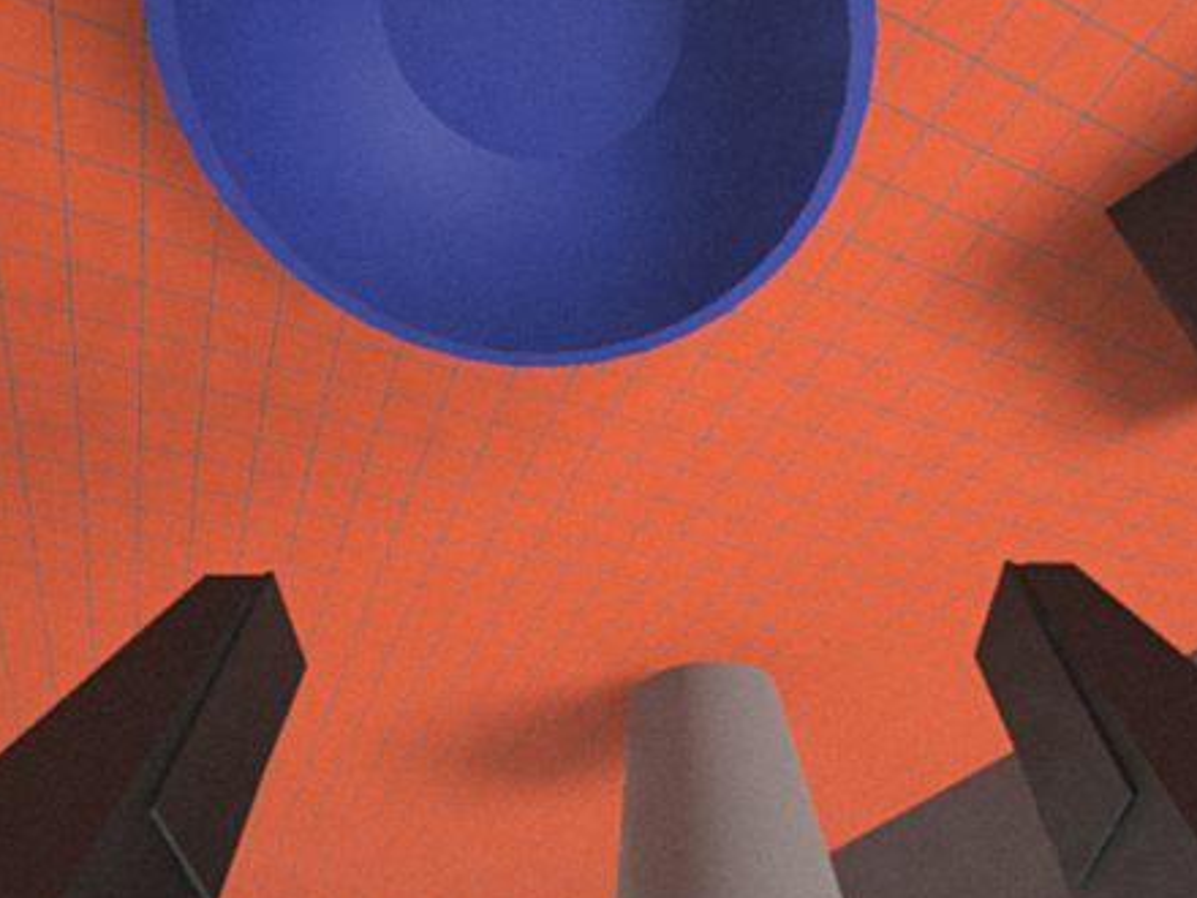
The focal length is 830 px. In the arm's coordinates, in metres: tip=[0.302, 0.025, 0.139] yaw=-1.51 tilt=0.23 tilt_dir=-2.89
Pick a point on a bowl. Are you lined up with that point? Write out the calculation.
Bowl: at (515, 55)
Going straight down, the gripper lands at: (624, 356)
Offset right in the image: about -0.014 m
Offset up in the image: about 0.035 m
Image right, in the arm's axes = (cos(yaw), sin(yaw)) = (cos(-1.51), sin(-1.51)) = (0.061, -0.998)
Image up, in the arm's axes = (-sin(yaw), cos(yaw)) = (0.998, 0.061)
Move = offset right * image right + offset up * image up = -0.014 * (0.061, -0.998) + 0.035 * (0.998, 0.061) = (0.034, 0.016) m
Goal = tip + move = (0.302, 0.025) + (0.034, 0.016) = (0.336, 0.041) m
Distance to move = sqrt(0.034^2 + 0.016^2) = 0.038 m
Lined up (within 0.02 m)? 0.038 >= 0.02, so no
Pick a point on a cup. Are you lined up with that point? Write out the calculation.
Cup: at (722, 863)
Going straight down, the gripper lands at: (624, 356)
Offset right in the image: about 0.023 m
Offset up in the image: about -0.154 m
Image right, in the arm's axes = (cos(yaw), sin(yaw)) = (cos(-1.51), sin(-1.51)) = (0.061, -0.998)
Image up, in the arm's axes = (-sin(yaw), cos(yaw)) = (0.998, 0.061)
Move = offset right * image right + offset up * image up = 0.023 * (0.061, -0.998) + (-0.154) * (0.998, 0.061) = (-0.152, -0.032) m
Goal = tip + move = (0.302, 0.025) + (-0.152, -0.032) = (0.150, -0.007) m
Distance to move = sqrt((-0.152)^2 + (-0.032)^2) = 0.155 m
Lined up (within 0.02 m)? 0.155 >= 0.02, so no
